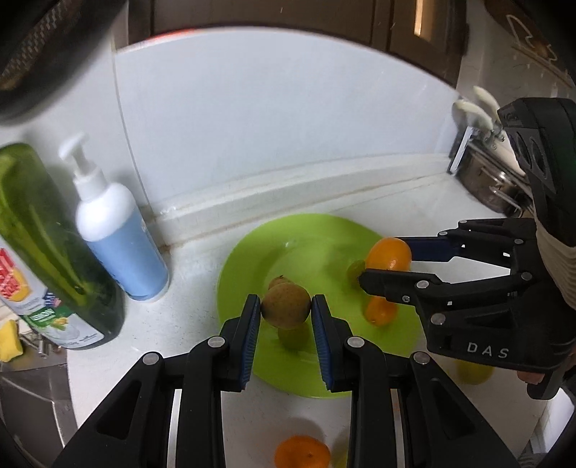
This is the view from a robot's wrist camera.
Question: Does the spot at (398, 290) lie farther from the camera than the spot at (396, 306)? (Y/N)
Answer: N

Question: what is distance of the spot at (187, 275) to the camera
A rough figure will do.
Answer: about 241 millimetres

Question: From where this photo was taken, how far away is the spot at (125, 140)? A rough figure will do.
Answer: about 162 millimetres

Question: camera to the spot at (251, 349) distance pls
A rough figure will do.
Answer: about 85 millimetres

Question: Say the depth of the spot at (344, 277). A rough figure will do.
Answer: about 245 millimetres

